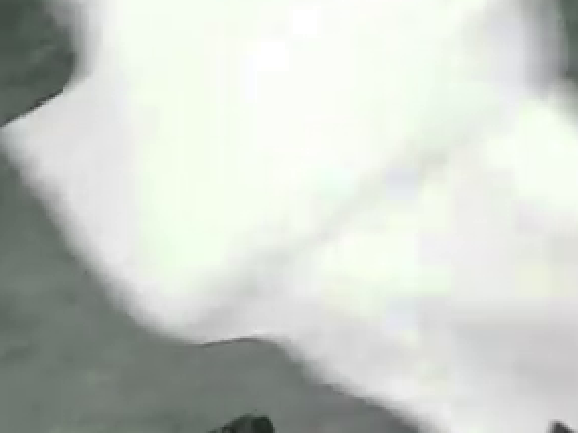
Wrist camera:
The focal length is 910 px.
Operator: Compute the depth of point <219, 320> in camera coordinates.
Robot: 23.5 cm
Operator: I'd like the distance from the camera to the white shirt at <364, 156>.
Robot: 22.6 cm
Operator: what depth is point <219, 187> at
Robot: 22.7 cm
Operator: How far does the camera sit from point <231, 83>?
Robot: 22.2 cm
Operator: Estimate how far from the lens point <482, 268> is.
Robot: 23.2 cm
Operator: how far away is point <91, 55> from the camera in this shot
Robot: 22.0 cm
